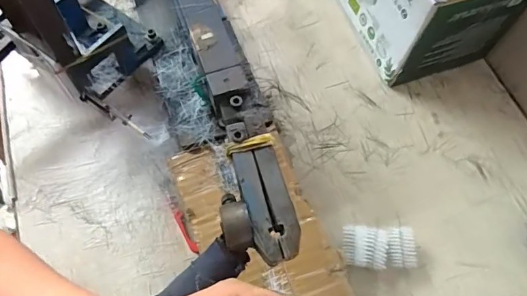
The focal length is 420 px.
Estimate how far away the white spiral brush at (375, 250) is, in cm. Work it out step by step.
Edge pixels: (341, 246), (418, 249)
Actual size across the view ≈ 7.9 cm
Size in the image = √((418 - 341)² + (249 - 246)²) = 77 px
Distance = focal length · actual size / size in the image = 420 · 7.9 / 77 = 43.1 cm
